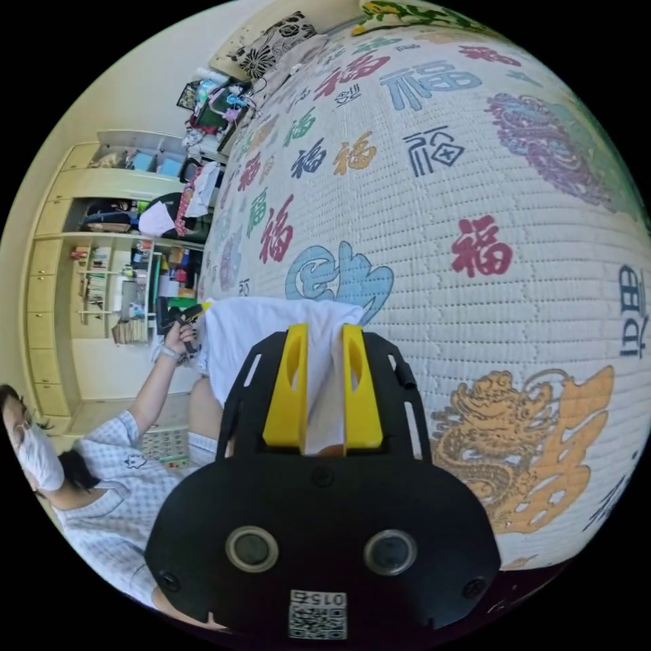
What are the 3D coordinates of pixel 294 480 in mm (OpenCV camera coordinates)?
(-8, 42, 43)

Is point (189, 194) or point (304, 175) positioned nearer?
point (304, 175)

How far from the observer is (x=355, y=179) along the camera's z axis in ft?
0.61

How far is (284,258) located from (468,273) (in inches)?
9.78

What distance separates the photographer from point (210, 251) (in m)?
0.71

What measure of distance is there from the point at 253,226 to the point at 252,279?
0.13 metres

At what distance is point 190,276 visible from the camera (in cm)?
232.5

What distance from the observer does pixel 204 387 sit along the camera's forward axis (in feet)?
2.16

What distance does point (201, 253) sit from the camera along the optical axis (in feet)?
6.70

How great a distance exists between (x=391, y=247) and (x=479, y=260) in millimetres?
80

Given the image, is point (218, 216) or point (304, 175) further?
point (218, 216)

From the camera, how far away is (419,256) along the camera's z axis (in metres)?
0.14

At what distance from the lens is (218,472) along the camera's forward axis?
0.138 feet

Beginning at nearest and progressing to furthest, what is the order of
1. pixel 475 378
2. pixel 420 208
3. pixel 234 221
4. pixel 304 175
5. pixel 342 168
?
pixel 475 378
pixel 420 208
pixel 342 168
pixel 304 175
pixel 234 221

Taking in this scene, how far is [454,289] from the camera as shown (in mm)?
127

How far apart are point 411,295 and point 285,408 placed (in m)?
0.14

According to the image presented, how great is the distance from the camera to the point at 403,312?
158mm

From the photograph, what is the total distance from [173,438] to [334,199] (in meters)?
2.54

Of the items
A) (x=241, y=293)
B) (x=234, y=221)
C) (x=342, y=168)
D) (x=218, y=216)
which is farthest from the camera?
(x=218, y=216)

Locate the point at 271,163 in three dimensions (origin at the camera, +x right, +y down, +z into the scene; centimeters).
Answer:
(-12.7, -40.0, 34.5)

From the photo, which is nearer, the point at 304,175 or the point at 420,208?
the point at 420,208

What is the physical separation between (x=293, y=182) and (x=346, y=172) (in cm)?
12.5

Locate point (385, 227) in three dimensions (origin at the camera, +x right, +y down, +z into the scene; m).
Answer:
(0.060, -0.100, 0.166)
